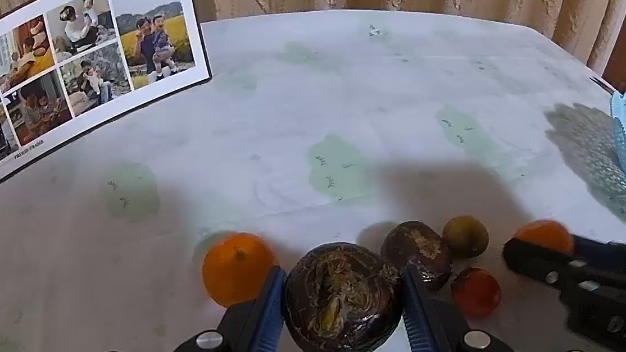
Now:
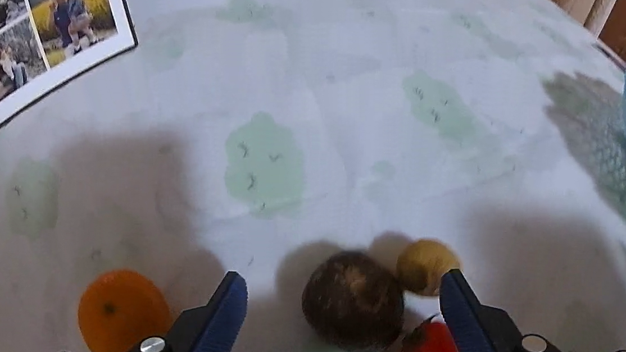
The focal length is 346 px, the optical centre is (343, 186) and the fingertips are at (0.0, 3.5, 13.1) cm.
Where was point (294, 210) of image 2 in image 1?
[366, 201]
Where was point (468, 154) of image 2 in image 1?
[488, 166]
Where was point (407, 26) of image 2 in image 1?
[434, 69]
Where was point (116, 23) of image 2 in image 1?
[194, 57]
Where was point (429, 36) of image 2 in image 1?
[452, 78]
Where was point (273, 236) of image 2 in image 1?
[353, 218]
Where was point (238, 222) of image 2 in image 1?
[324, 208]
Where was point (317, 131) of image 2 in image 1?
[376, 148]
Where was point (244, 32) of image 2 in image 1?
[304, 72]
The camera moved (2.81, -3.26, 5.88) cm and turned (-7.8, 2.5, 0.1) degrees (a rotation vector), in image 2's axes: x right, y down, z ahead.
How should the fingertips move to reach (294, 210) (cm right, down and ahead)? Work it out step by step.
In image 1: (366, 201)
Lens distortion: small
Corrected for the turn = (366, 201) rotated by (7.8, -2.5, -0.1) degrees = (351, 154)
Shift in x = 351 − 294 = 57 px
Pixels from centre = 351 − 343 = 8 px
Depth = (focal length × move right − pixels from centre × move ahead) / shift = (346 × 2.81 − 8 × 5.88) / 57 = (972.26 − 47.04) / 57 = 925.22 / 57 = 16.2 cm
Right of the camera = (x − centre x) × depth / focal length = (294 − 343) × 16.2 / 346 = -2.3 cm
Down from the camera = (y − centre y) × depth / focal length = (210 − 186) × 16.2 / 346 = 1.1 cm
Offset = (right, down, depth) − fingertips = (-2.3, 1.1, 16.2) − (0.0, 3.5, 13.1) = (-2.3, -2.4, 3.1) cm
Is that point where the fingertips would close? no
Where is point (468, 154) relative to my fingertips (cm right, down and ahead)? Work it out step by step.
In image 1: (488, 166)
Lens distortion: small
Corrected for the turn = (488, 166) rotated by (7.8, -2.5, -0.1) degrees = (473, 119)
Shift in y = 119 − 154 = -35 px
Pixels from centre = 119 − 186 = -67 px
Depth = (focal length × move down − pixels from centre × move ahead) / shift = (346 × (-3.26) − (-67) × 5.88) / (-35) = (-1127.96 − (-393.96)) / (-35) = -734 / (-35) = 21.0 cm
Right of the camera ≈ 7.9 cm
Down from the camera ≈ -2.0 cm
Offset = (right, down, depth) − fingertips = (7.9, -2.0, 21.0) − (0.0, 3.5, 13.1) = (7.9, -5.5, 7.9) cm
Is that point where the fingertips would close? no
